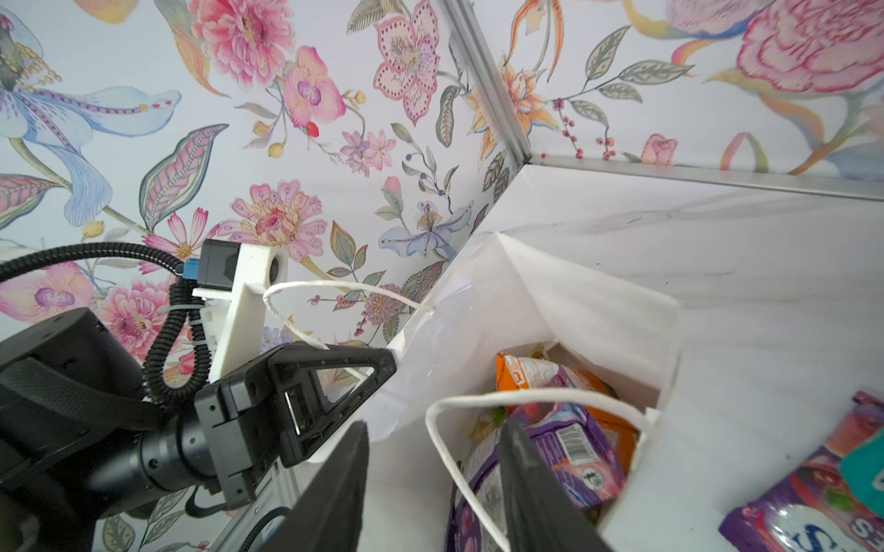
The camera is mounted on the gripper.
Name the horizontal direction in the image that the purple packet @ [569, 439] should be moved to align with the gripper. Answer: Left
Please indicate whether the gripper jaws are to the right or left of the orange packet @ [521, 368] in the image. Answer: Left
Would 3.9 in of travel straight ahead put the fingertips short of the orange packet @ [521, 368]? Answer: Yes
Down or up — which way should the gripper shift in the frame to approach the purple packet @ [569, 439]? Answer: Down
